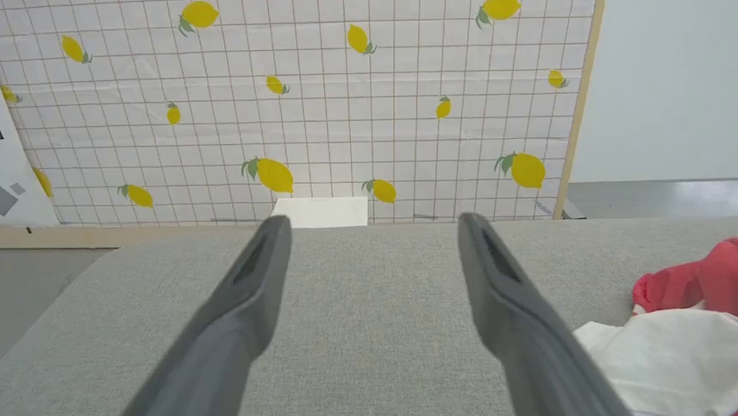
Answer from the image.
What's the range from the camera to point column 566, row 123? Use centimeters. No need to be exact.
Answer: 93 cm
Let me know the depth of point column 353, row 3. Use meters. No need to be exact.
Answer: 0.80 m
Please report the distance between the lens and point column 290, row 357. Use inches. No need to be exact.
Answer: 12 in
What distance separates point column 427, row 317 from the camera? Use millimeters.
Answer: 348 mm
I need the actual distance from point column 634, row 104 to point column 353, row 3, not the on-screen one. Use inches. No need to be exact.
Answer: 31 in
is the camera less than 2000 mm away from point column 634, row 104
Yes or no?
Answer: Yes
